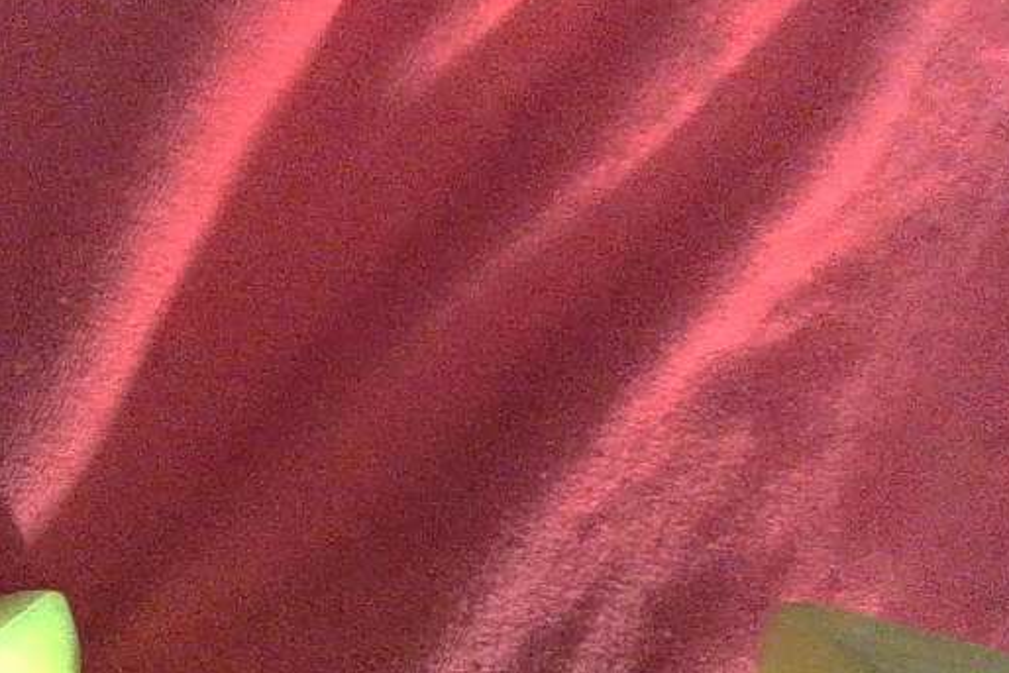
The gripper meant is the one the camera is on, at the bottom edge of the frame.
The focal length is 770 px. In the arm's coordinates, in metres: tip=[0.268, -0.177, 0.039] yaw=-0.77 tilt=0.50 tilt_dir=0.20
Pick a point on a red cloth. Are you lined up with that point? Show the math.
Red cloth: at (440, 301)
Where the gripper would land: (391, 607)
Gap right in the picture ≈ 0.010 m
Gap up in the picture ≈ 0.042 m
Picture right, in the arm's axes = (cos(yaw), sin(yaw)) = (cos(-0.77), sin(-0.77)) = (0.718, -0.696)
Picture up, in the arm's axes = (-sin(yaw), cos(yaw)) = (0.696, 0.718)
Move = gap right × picture right + gap up × picture up = 0.010 × (0.718, -0.696) + 0.042 × (0.696, 0.718) = (0.036, 0.023) m
Goal = tip + move = (0.268, -0.177) + (0.036, 0.023) = (0.304, -0.154) m
Length of the move = √(0.036² + 0.023²) = 0.043 m
Lined up (within 0.02 m)? 0.043 ≥ 0.02, so no
